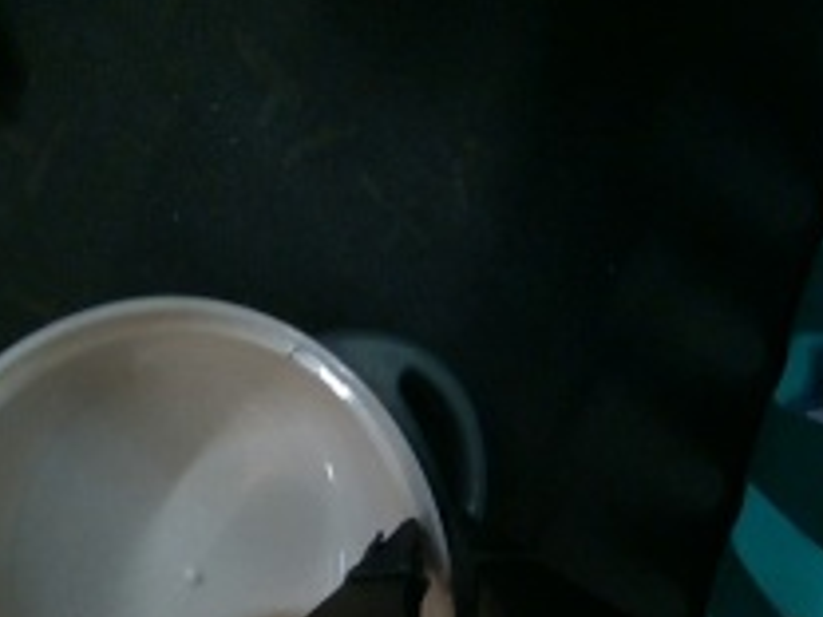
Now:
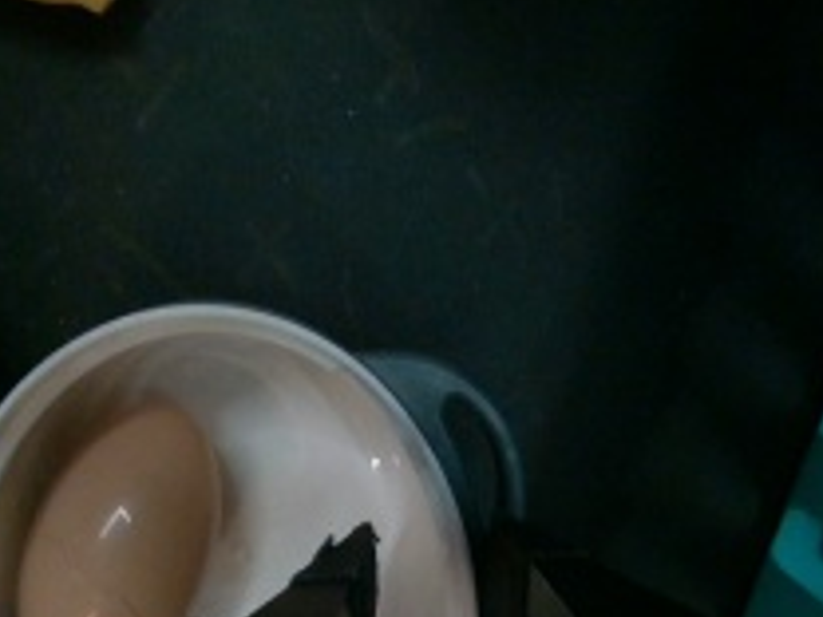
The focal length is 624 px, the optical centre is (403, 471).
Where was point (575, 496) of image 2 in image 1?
[510, 498]
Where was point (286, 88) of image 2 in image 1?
[167, 128]
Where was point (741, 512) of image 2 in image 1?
[700, 494]
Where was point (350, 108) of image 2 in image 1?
[232, 136]
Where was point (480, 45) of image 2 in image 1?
[360, 45]
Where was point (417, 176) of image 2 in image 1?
[308, 192]
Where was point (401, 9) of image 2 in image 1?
[274, 25]
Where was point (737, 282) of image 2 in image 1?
[671, 247]
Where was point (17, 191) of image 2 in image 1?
out of view
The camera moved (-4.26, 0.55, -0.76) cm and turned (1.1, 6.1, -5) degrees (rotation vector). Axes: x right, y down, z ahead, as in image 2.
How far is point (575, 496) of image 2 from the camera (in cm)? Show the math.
In image 1: (510, 498)
Lens distortion: small
With the camera's turn undone = (510, 498) rotated by (-1.1, -6.1, 5) degrees = (440, 516)
Disparity in x = 440 - 575 = -135 px
Pixels from centre = 440 - 403 = 37 px
Depth = (focal length · move right - pixels from centre · move ahead) / disparity = (624 · (-4.26) - 37 · (-0.76)) / (-135) = (-2658.24 - (-28.12)) / (-135) = -2630.12 / (-135) = 19.5 cm
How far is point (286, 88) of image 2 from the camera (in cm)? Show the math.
In image 1: (167, 128)
Lens distortion: small, but non-square pixels can throw off triangulation
Estimated depth ≈ 16.6 cm
